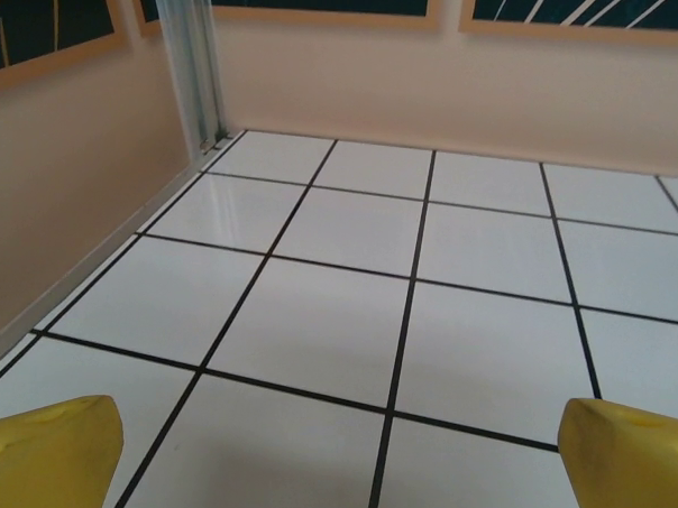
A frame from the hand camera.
[request] Give me the depth of the peach wall seen at <448, 88>. No need to be exact.
[reply] approximately 45 centimetres
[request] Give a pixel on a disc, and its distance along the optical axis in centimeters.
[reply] I don't see the disc anywhere in the frame.
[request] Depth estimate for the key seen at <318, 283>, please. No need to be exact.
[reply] This photo doesn't show any key.
[request] From where the camera sits, does the metal post seen at <195, 65> lie nearer than the point at <12, 333>?
[reply] no
